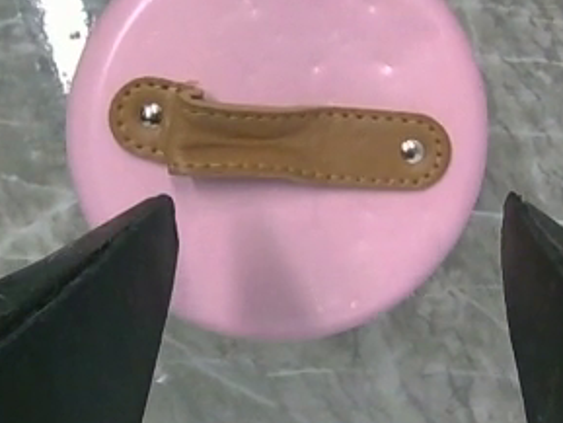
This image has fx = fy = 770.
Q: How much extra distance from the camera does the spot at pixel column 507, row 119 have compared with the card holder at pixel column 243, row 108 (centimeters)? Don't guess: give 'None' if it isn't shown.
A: None
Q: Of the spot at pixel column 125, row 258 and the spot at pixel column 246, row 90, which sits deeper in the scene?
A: Out of the spot at pixel column 125, row 258 and the spot at pixel column 246, row 90, the one further from the camera is the spot at pixel column 246, row 90.
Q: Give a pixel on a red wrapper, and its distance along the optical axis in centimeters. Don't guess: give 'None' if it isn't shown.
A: None
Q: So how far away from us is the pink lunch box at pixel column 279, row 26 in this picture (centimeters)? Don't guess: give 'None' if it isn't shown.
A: In camera coordinates, the pink lunch box at pixel column 279, row 26 has a depth of 18.6cm.
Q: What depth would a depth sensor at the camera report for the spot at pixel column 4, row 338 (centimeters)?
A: The distance from the camera to the spot at pixel column 4, row 338 comes out to 8.8cm.
